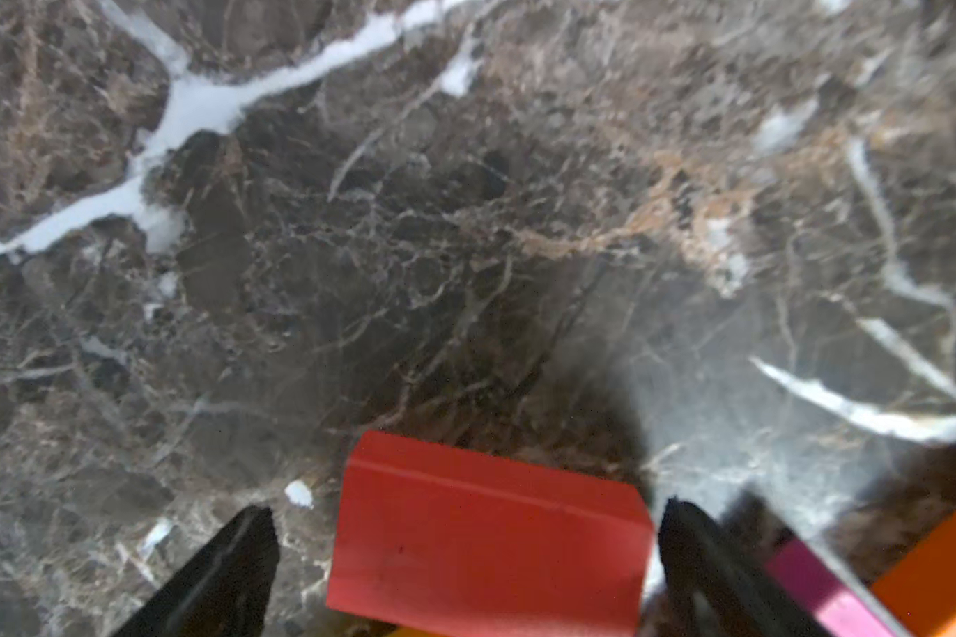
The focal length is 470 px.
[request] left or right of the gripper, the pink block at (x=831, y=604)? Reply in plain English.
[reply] To grasp the pink block at (x=831, y=604), the jaws have to slide right.
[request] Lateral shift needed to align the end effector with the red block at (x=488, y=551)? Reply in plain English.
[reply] Seen from the wrist camera, the red block at (x=488, y=551) is offset from the fingertips by 0.5 cm to the right.
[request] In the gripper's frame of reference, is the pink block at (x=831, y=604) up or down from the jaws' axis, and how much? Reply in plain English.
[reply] In the eye-in-hand camera, the up/down gap between the gripper's aim and the pink block at (x=831, y=604) is 0.3 cm down.
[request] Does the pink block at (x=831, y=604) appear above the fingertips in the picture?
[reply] No.
